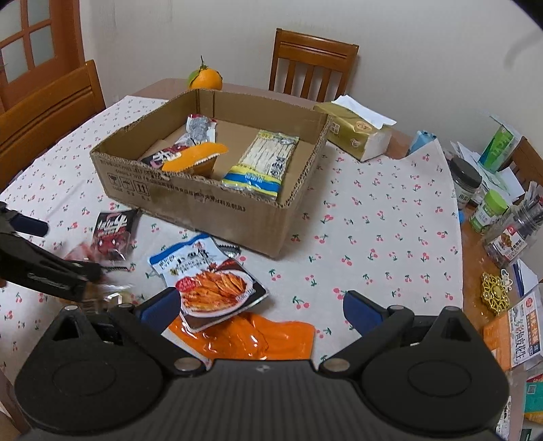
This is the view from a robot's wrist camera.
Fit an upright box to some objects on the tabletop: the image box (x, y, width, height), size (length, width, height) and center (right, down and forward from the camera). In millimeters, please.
1. dark red snack packet: [92, 210, 46, 51], [65, 52, 17], [-182, 17, 252] mm

